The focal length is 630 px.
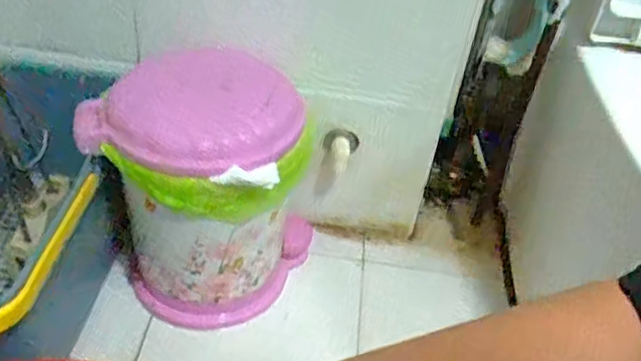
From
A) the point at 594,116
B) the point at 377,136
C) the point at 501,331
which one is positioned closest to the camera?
the point at 501,331

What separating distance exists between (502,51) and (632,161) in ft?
0.88

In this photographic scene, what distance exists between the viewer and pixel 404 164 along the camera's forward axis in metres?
1.01

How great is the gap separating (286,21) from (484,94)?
1.156 ft

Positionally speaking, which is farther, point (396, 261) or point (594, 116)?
point (396, 261)

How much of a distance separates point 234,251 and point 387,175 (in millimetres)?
324

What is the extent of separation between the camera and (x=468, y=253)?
1.10 m

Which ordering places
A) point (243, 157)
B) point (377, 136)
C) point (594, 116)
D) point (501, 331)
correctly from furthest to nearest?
point (377, 136), point (594, 116), point (243, 157), point (501, 331)

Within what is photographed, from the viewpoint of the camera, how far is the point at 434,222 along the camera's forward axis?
3.635ft

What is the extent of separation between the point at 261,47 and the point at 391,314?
1.523 ft

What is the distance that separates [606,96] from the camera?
0.84 m

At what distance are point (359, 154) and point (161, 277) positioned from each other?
0.35 metres

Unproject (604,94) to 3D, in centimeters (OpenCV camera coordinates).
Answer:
(38.0, -11.6, 83.7)

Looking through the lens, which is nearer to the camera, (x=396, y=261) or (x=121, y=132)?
(x=121, y=132)

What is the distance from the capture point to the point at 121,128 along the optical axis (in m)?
0.72

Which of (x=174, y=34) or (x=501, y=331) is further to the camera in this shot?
(x=174, y=34)

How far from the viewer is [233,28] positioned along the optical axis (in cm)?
91.8

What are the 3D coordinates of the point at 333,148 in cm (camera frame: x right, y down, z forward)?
(2.0, -5.1, 97.9)

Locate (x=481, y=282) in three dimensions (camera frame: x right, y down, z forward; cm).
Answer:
(27.3, 17.4, 106.3)

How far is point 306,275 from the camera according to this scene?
99.1 cm

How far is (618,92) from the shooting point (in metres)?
0.82

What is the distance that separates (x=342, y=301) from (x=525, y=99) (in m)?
0.43

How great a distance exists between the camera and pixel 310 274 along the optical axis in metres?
0.99
